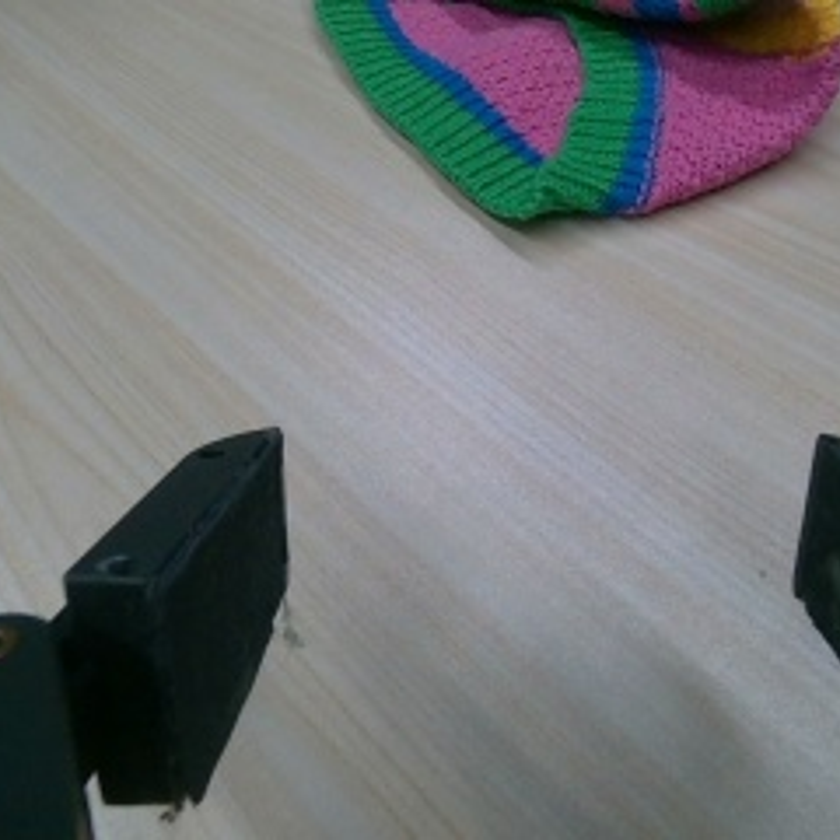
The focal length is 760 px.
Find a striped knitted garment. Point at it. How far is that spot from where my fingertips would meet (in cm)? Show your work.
Where the fingertips would meet: pixel (528, 464), depth ≈ 11.2 cm
Striped knitted garment: pixel (575, 110), depth ≈ 20.1 cm
Ahead = object depth − fingertip depth = 20.1 − 11.2 = 8.9 cm
Right of the fingertips ≈ 2.0 cm
Down from the fingertips ≈ -8.9 cm
Straight-line distance = √(ahead² + right² + down²) = √(8.9² + 2.0² + (-8.9)²) = 12.7 cm
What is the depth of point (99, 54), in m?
0.245
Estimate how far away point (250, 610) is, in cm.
8.3
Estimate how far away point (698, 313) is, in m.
0.166
